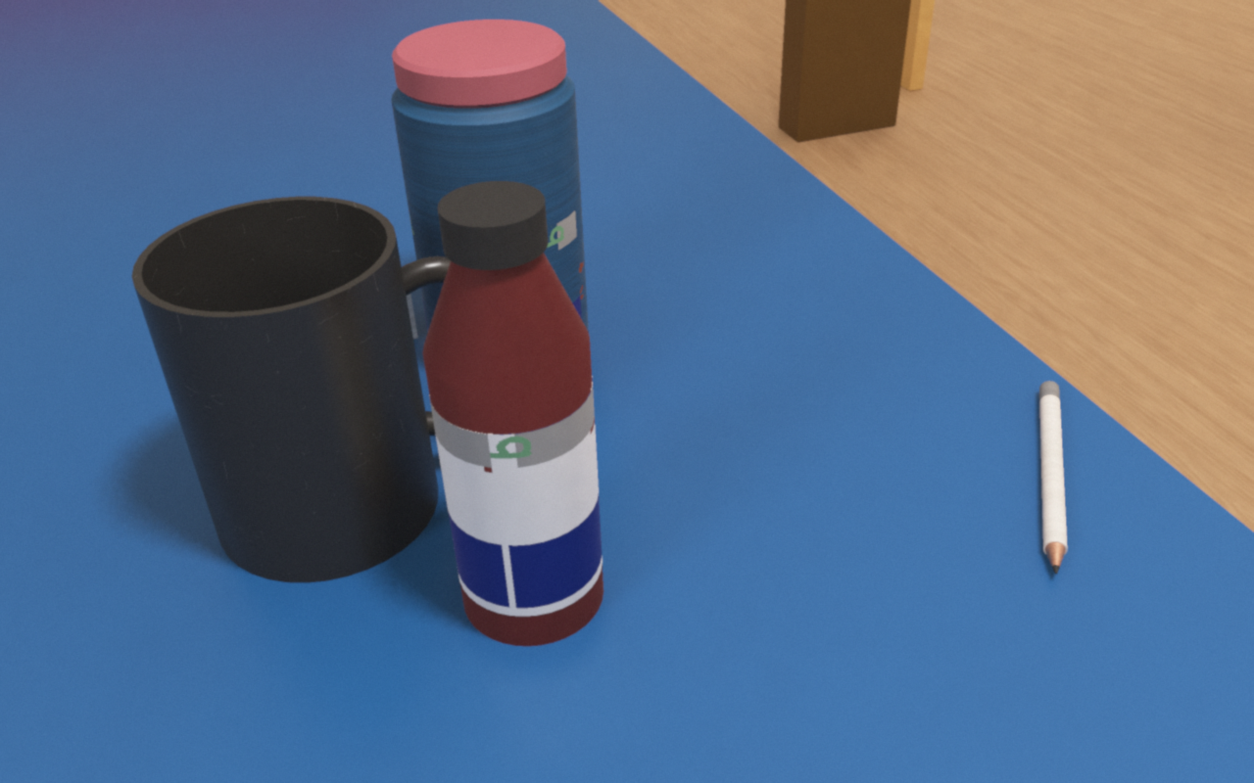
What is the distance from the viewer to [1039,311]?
184.0cm

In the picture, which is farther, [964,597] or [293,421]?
[964,597]

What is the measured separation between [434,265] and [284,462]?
0.286 feet

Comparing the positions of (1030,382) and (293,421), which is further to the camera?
(1030,382)

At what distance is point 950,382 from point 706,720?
8.72 inches

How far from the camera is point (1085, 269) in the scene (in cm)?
195.6

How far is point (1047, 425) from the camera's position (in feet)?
1.470

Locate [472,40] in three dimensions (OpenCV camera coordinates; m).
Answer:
(-0.063, -0.144, 0.439)

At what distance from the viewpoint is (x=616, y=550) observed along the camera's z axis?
0.405 metres

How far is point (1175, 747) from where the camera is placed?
12.90 inches

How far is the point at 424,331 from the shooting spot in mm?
537

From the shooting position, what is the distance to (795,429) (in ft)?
1.520

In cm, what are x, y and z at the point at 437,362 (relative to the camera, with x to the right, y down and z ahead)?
(-5.5, -0.8, 31.2)

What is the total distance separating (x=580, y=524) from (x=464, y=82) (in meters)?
0.179

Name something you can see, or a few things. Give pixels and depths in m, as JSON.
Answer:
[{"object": "mug", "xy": [296, 381], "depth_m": 0.346}]

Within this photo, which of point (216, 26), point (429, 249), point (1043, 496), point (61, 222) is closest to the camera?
point (1043, 496)

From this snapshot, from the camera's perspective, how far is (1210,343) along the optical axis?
1.747 m

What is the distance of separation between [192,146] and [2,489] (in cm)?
37.1
